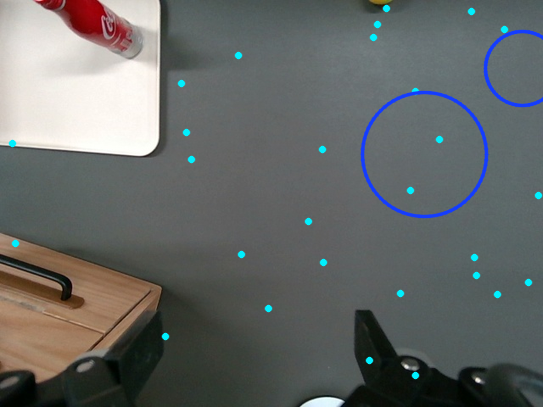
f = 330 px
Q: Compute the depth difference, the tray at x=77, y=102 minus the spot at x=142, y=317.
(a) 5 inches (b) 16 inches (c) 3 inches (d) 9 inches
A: (b)
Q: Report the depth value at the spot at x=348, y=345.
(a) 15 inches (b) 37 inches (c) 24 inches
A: (c)
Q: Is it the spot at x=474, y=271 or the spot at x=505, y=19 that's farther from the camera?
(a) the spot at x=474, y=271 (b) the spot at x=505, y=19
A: (a)
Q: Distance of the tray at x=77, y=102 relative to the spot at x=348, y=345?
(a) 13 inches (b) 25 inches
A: (b)
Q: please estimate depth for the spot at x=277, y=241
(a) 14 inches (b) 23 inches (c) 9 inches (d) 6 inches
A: (b)
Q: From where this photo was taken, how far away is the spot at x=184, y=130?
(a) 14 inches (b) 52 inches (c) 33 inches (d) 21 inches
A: (d)
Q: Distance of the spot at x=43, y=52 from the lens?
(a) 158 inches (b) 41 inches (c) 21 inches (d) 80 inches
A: (c)
